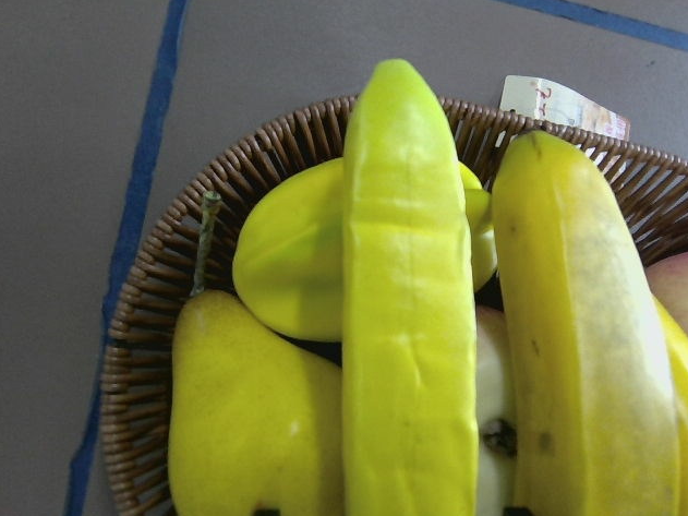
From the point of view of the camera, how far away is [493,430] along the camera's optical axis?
0.152m

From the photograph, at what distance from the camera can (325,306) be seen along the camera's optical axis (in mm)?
168

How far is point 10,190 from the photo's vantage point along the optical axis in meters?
0.220

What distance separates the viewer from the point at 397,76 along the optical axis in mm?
148

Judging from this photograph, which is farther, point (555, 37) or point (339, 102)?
point (555, 37)

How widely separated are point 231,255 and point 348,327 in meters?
0.085

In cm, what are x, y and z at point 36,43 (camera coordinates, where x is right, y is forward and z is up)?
(-13.8, 22.5, 9.7)

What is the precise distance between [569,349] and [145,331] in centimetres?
14.5

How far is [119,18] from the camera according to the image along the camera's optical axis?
9.11 inches

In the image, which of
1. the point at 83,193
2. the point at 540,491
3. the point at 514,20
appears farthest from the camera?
the point at 514,20

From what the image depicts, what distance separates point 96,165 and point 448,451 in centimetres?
19.3

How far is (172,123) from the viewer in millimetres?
232

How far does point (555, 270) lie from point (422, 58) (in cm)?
14.8

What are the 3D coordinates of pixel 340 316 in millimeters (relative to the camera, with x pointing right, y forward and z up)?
(-1, 167, -20)

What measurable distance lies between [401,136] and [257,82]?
12.9 cm

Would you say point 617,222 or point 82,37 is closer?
point 617,222

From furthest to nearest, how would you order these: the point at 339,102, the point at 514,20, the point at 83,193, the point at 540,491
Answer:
the point at 514,20
the point at 83,193
the point at 339,102
the point at 540,491

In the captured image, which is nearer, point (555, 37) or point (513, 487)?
point (513, 487)

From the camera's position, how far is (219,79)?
0.775 feet

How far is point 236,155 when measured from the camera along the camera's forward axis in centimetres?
19.1

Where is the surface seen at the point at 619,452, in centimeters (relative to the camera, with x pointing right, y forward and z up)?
(7.1, 12.9, -5.0)

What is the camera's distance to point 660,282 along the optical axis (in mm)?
203

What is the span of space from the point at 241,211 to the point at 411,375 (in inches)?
4.21
